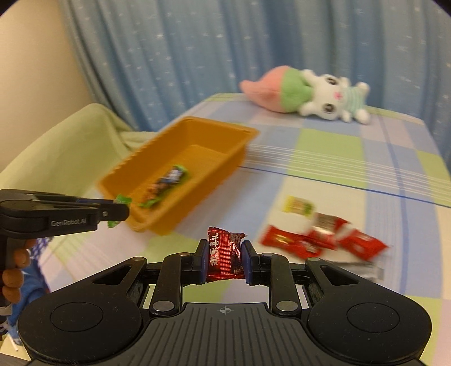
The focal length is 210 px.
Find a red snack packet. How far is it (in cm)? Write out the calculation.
Position in the image: (298, 244)
Opposite edges: (289, 252), (295, 233)
Apparent size = sqrt((295 - 289)**2 + (252 - 233)**2) = 20 px
True size ~ 2.5 cm
Depth = focal length * true size / apparent size = 210 * 2.5 / 20 = 26.2 cm
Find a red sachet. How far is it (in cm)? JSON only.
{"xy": [224, 253], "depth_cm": 13.2}
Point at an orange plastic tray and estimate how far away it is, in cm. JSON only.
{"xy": [209, 147], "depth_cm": 47.0}
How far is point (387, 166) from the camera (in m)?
0.32
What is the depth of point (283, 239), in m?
0.26
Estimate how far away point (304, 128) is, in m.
0.47
